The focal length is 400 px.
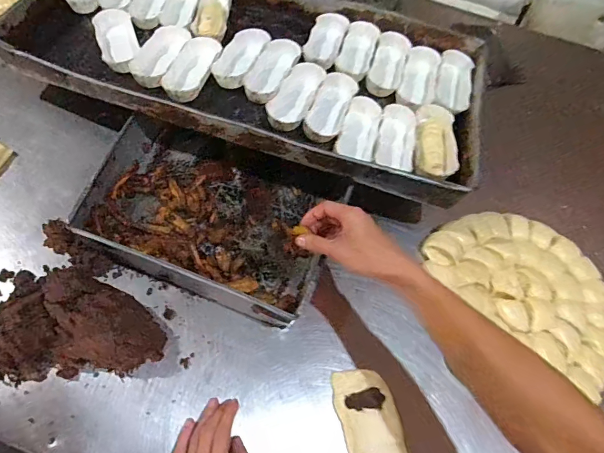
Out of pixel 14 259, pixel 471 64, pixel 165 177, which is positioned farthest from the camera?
pixel 471 64

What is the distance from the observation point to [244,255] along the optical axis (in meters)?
0.643

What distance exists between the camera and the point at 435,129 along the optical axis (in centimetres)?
72.9

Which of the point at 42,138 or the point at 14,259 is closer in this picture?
the point at 14,259

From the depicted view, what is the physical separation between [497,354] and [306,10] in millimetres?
710

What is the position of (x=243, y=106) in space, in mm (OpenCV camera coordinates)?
(-106, -210, 692)

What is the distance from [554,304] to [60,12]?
100.4 centimetres

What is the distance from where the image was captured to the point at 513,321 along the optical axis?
2.186 feet

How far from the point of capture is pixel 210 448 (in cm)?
46.7

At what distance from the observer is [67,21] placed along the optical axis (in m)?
0.713

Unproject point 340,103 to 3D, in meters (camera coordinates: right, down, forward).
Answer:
(0.063, -0.221, 0.735)

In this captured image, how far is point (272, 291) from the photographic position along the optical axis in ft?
2.028

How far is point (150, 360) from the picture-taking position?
528mm

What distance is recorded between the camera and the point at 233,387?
542mm

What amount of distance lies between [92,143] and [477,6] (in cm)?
222.6

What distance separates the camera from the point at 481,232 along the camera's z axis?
743 mm

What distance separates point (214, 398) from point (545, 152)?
3.036ft

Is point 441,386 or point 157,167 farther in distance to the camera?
point 157,167

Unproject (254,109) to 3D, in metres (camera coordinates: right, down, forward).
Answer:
(-0.086, -0.204, 0.693)

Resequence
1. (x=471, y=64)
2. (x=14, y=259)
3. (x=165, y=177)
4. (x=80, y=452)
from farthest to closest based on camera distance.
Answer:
(x=471, y=64) > (x=165, y=177) > (x=14, y=259) > (x=80, y=452)

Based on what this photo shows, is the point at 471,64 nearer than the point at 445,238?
No

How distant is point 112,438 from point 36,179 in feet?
1.410

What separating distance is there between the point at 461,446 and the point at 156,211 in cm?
56.1
